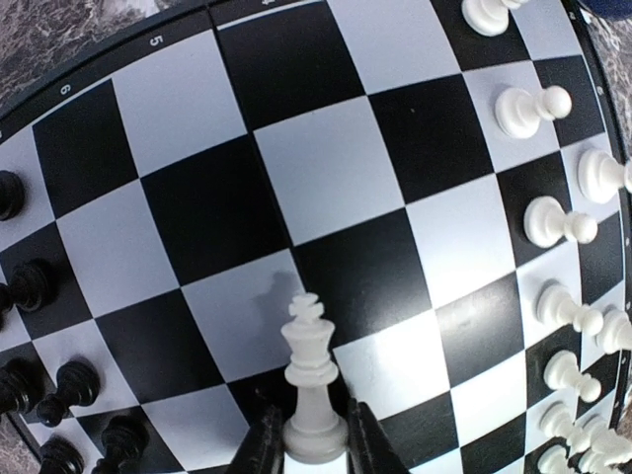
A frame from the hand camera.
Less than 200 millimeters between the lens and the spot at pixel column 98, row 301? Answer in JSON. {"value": true}
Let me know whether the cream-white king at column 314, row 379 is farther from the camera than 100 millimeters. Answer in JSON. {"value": false}
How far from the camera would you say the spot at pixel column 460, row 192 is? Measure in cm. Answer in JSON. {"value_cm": 8.9}
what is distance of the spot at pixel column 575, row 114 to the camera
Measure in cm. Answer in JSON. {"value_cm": 8.9}
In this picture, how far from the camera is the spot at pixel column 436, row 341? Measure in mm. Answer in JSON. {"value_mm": 95}
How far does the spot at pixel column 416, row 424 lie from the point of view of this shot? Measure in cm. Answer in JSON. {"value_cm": 9.9}
